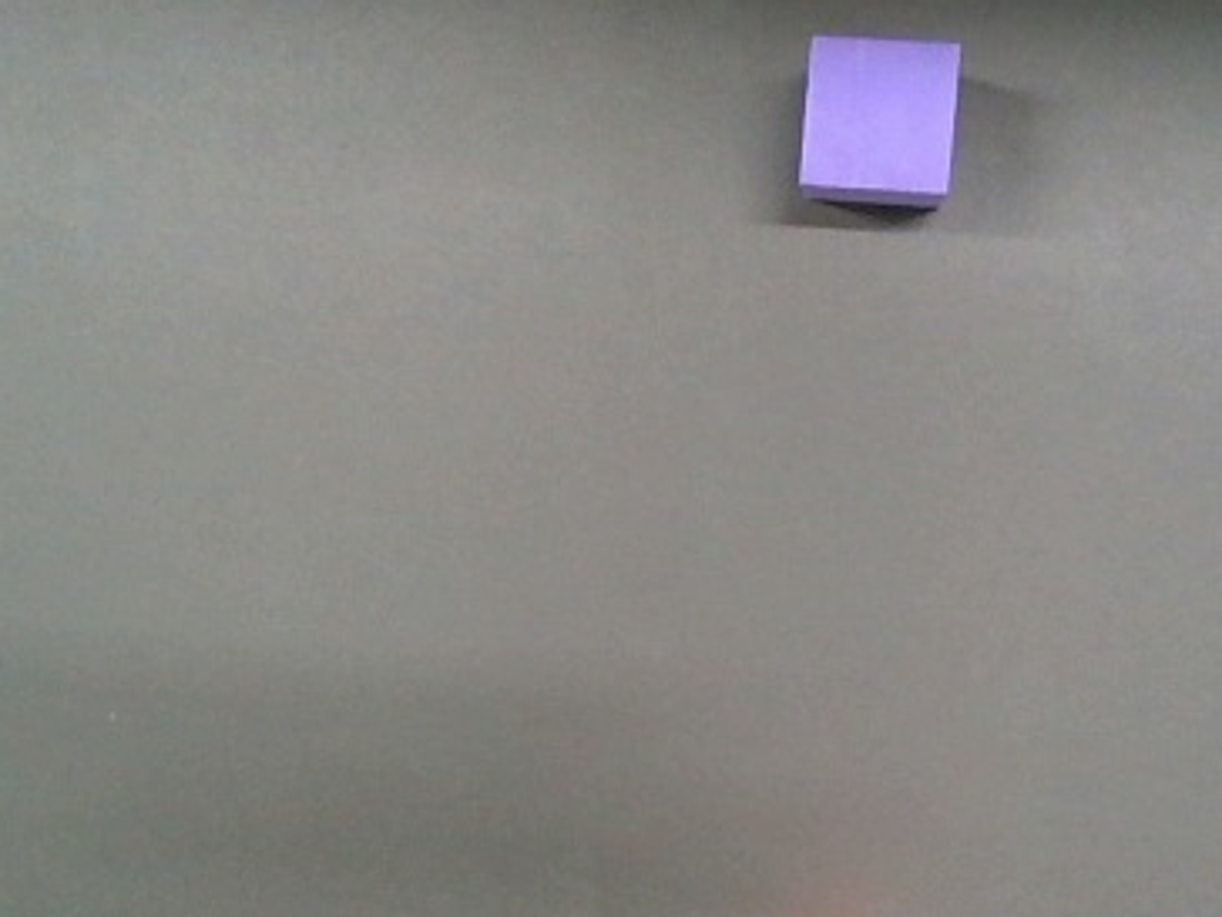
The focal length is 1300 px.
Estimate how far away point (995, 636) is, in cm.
61.3
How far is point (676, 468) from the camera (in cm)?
61.5
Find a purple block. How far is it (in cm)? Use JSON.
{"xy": [877, 129], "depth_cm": 52.9}
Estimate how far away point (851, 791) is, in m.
0.630
